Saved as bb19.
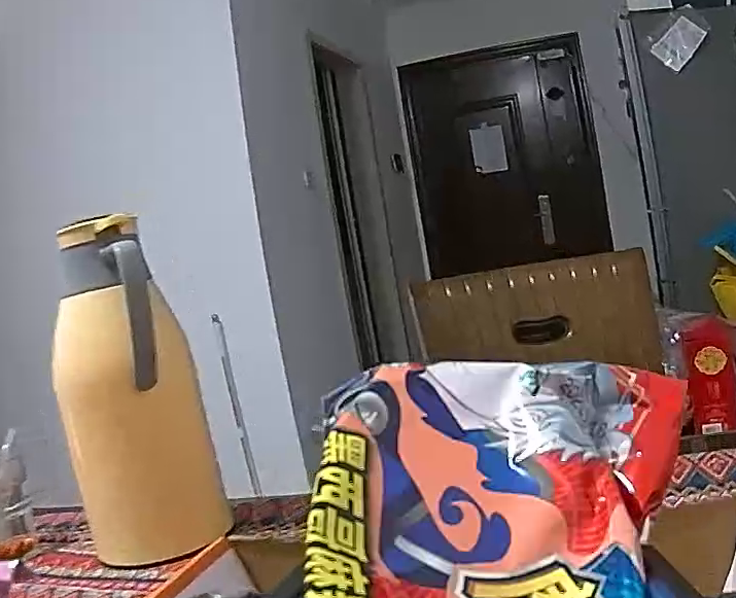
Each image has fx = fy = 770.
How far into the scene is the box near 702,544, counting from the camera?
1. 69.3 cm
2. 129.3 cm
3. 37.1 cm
3.
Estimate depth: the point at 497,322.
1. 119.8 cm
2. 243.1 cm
1.
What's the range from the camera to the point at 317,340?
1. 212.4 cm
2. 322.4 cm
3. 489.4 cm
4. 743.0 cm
2.
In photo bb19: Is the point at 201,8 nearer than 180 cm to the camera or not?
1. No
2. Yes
1.
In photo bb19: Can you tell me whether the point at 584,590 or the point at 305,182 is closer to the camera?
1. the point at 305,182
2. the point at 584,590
2.
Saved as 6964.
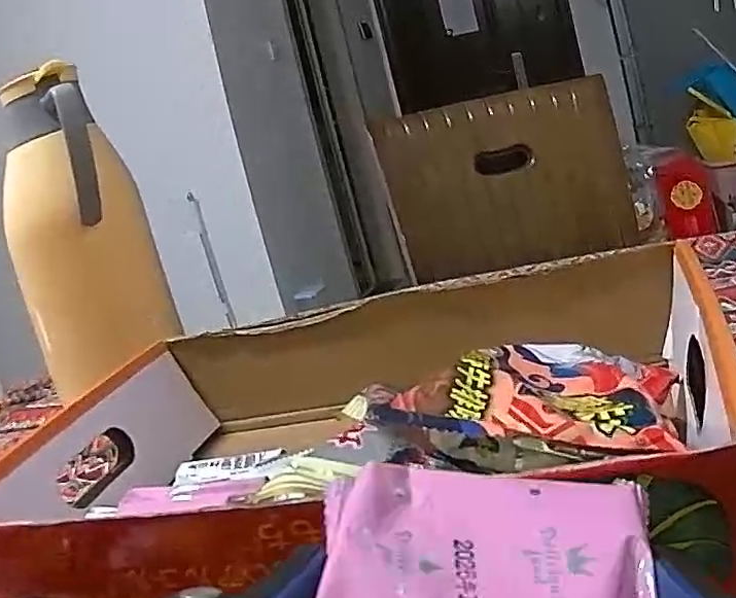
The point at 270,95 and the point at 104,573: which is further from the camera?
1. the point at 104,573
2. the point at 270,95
2.
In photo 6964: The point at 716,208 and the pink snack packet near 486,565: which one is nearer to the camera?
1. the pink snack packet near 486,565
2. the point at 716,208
1.
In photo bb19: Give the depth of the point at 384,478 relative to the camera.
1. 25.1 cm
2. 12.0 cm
2.
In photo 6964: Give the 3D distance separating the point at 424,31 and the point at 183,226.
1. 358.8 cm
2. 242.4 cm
2.
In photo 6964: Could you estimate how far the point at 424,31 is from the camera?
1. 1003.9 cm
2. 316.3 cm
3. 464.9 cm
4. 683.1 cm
3.
